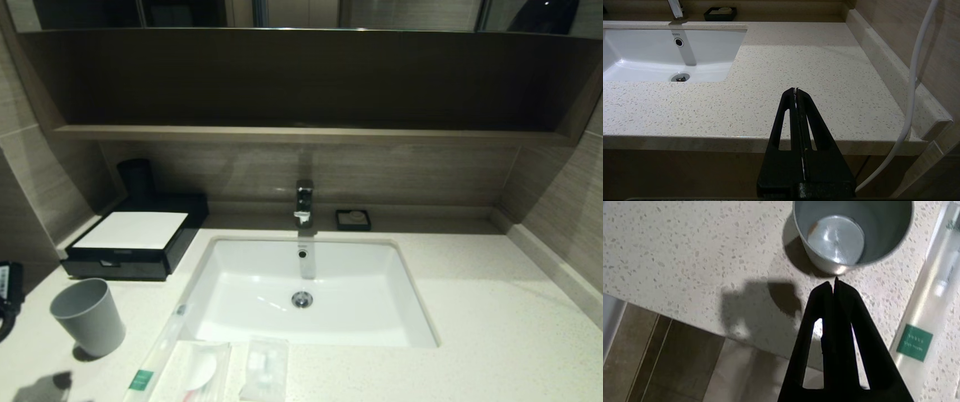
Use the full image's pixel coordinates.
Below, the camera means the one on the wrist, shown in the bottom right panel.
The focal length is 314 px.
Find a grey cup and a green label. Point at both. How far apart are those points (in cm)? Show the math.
Grey cup: at (853, 211), depth ≈ 28.9 cm
Green label: at (915, 342), depth ≈ 29.5 cm
Gap across the image ≈ 13.6 cm
Depth gap = 29.5 - 28.9 = 0.6 cm
Total distance = √(gap across the image² + depth gap²) = √(13.6² + 0.6²) = 13.6 cm
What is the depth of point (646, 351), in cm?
56.5
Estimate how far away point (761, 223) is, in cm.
30.6
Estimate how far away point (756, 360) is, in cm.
119.9
